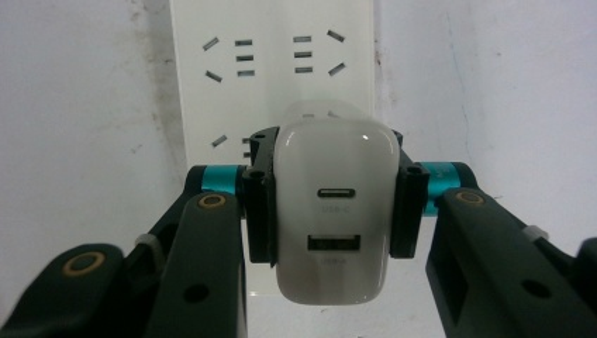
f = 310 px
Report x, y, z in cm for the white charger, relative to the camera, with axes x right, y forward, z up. (1.1, 8.4, 0.4)
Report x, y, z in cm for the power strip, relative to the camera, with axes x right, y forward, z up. (-1.1, 13.1, 4.9)
